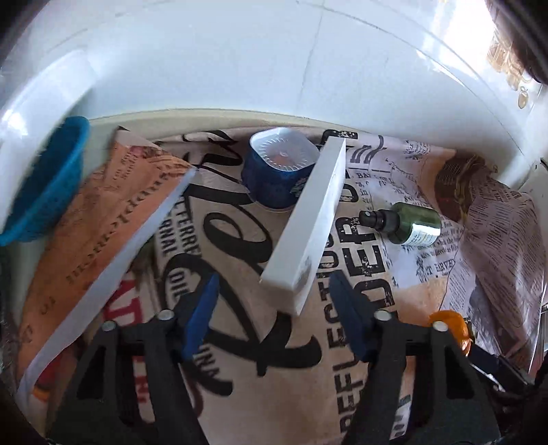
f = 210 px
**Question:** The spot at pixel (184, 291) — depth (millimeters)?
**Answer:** 137 mm

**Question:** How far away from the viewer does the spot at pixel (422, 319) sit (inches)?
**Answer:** 5.7 in

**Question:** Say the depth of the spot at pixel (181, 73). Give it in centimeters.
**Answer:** 15.7 cm

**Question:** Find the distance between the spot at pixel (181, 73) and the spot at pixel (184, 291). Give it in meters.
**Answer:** 0.201 m

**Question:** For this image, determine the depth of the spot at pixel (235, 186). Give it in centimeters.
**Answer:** 20.0 cm

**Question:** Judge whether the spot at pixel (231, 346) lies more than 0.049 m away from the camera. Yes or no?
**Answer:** yes

